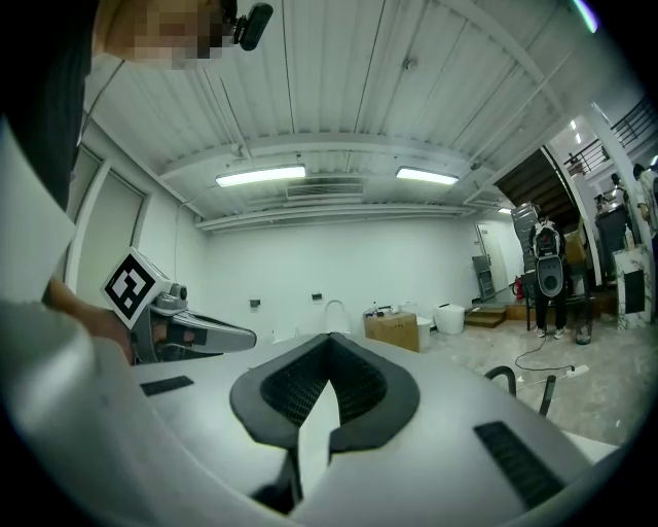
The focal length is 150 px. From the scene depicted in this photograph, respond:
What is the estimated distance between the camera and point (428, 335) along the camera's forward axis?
2217 millimetres

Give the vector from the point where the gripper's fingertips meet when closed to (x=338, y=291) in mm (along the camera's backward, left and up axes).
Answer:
(-2802, -189, -573)

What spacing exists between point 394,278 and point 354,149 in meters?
2.43

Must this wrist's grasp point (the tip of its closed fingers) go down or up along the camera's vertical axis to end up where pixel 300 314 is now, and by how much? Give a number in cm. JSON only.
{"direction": "down", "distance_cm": 97.5}

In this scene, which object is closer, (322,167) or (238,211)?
(322,167)

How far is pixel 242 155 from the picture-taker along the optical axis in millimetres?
1371

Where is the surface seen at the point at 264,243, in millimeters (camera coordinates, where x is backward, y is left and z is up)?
(-3057, 1320, 315)

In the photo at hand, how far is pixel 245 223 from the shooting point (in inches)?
118.37

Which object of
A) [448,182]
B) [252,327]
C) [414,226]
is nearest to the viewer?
[448,182]

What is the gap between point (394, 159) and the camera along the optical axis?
83.74 inches

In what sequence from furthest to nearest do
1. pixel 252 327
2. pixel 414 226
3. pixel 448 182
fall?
pixel 414 226
pixel 252 327
pixel 448 182

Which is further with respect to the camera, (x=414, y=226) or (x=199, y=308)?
(x=414, y=226)

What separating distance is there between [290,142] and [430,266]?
3.49 meters

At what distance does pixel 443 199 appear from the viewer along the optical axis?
3.16m

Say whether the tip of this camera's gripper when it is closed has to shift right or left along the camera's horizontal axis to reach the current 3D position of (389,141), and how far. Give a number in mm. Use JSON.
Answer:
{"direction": "right", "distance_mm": 783}

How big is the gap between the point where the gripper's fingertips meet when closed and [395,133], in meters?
2.48

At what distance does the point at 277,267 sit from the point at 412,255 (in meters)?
2.86

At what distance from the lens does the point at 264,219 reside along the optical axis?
275.3 centimetres

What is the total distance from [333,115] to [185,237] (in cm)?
309.3

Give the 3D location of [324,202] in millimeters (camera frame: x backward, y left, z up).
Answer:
(-2714, 86, 1018)

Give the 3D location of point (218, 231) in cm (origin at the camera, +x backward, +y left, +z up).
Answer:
(-301.0, 245.0, 61.3)

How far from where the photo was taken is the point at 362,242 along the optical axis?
318.3 centimetres

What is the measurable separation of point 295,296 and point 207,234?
7.988 feet

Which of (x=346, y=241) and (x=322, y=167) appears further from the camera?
(x=346, y=241)

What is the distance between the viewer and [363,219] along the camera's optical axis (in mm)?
3289

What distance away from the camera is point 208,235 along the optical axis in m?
2.97

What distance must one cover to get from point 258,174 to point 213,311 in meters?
2.71
